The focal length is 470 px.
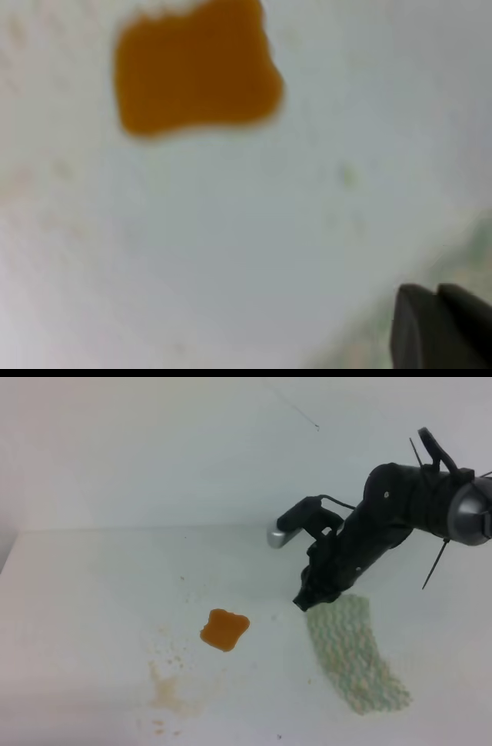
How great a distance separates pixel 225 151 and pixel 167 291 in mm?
70

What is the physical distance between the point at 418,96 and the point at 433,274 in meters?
0.081

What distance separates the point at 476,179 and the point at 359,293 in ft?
0.243

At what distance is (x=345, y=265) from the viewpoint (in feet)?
0.705

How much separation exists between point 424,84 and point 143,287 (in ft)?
0.521

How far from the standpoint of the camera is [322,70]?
21.7 cm

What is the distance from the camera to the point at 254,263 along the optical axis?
21.5 centimetres

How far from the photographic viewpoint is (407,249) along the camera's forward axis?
0.215 meters

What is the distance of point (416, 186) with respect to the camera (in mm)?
215

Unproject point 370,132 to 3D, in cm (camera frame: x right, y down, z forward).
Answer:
(6.1, -3.0, 21.5)

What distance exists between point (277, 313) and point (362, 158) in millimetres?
81

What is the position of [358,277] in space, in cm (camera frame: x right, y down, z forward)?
(5.5, 3.6, 21.5)

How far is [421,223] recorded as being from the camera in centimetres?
21.5

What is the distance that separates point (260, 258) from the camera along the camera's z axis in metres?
0.215

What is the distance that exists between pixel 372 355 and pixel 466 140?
0.107 meters

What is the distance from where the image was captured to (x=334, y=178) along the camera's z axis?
0.215m

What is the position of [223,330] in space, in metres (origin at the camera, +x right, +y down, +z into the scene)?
(-0.007, 0.061, 0.215)

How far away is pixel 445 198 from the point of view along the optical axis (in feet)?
0.705
